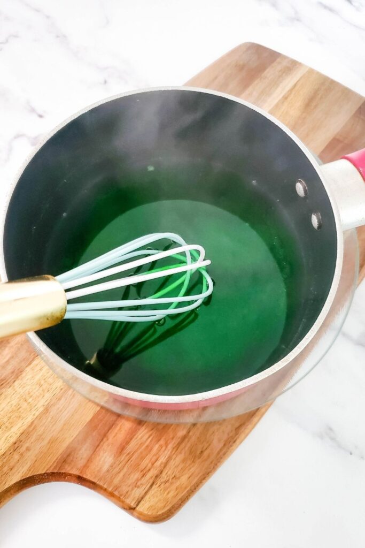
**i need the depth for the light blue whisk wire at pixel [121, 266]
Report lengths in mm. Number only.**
370

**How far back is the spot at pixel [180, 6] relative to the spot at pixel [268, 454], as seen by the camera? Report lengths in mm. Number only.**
151

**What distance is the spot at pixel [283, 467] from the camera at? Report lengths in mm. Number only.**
457

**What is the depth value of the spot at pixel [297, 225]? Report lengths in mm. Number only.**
452

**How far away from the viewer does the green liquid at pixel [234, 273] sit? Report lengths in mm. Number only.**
465

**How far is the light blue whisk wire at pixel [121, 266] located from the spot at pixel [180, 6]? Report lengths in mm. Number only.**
324

